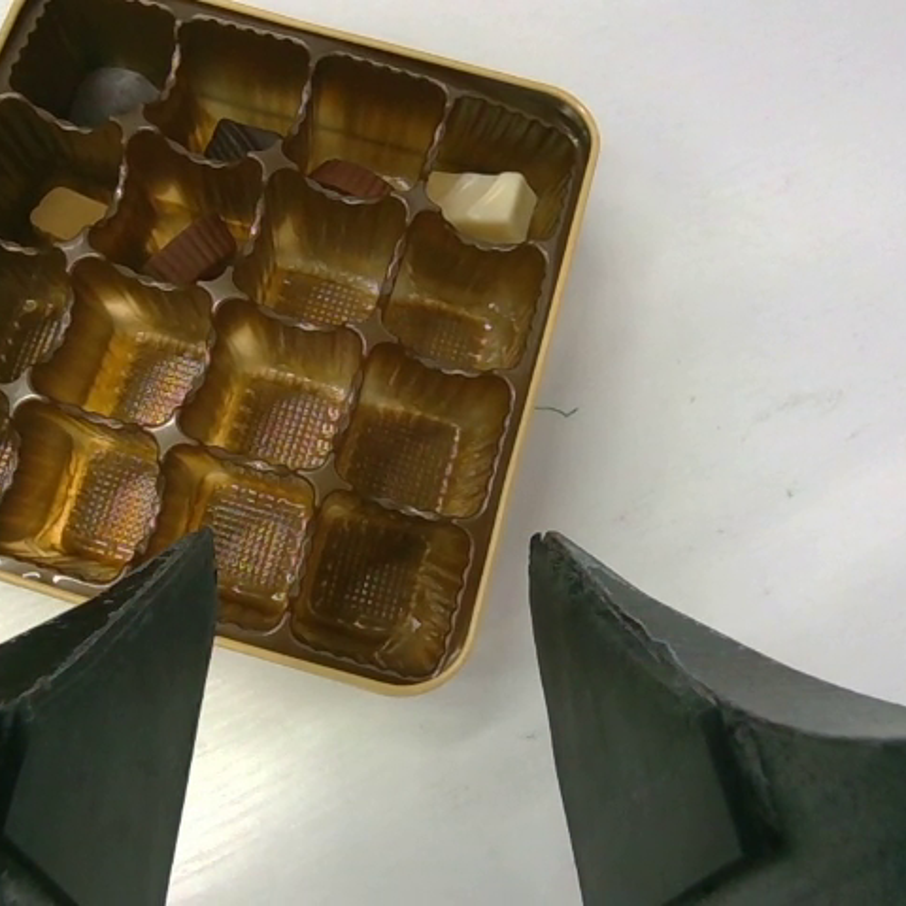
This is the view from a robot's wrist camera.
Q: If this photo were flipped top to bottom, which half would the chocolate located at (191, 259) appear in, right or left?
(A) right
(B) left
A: B
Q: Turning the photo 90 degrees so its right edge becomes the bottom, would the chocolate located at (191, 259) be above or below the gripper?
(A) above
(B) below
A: A
